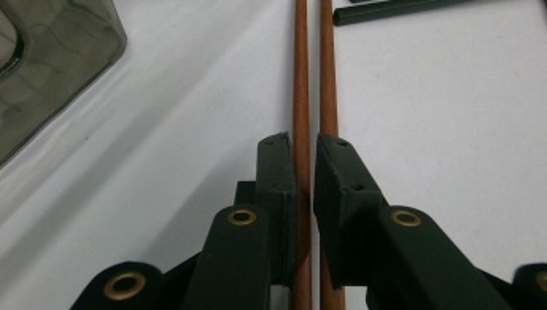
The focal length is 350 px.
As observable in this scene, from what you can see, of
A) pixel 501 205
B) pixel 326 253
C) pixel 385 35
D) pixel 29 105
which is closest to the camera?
pixel 326 253

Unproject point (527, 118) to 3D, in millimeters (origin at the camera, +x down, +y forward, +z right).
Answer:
(-16, 154, 114)

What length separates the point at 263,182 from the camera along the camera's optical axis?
0.08 metres

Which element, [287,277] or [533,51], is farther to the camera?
[533,51]

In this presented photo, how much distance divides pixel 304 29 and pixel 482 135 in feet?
0.29

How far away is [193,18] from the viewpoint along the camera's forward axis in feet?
0.49

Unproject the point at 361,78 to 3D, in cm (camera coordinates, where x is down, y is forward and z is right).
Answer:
(-3.4, 15.0, 3.9)

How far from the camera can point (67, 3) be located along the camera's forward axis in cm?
10.3

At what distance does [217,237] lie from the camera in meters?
0.06

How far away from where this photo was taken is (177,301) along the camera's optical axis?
61 millimetres

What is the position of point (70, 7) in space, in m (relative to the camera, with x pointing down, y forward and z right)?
(-0.046, 0.104, -0.063)

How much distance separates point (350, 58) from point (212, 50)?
0.201 feet

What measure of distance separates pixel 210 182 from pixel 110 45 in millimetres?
65

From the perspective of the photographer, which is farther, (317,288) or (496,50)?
(496,50)

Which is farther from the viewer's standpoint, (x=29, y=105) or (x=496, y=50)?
(x=496, y=50)

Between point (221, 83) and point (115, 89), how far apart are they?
0.137ft

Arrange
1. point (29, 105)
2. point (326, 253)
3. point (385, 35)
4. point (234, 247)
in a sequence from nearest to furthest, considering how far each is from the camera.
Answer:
point (234, 247)
point (326, 253)
point (29, 105)
point (385, 35)

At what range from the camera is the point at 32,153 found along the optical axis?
122mm

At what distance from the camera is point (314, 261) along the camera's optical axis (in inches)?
4.01

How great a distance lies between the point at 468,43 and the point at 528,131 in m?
0.05

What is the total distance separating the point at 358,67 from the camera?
0.15 meters

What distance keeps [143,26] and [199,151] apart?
64mm

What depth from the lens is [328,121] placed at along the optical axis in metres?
0.12
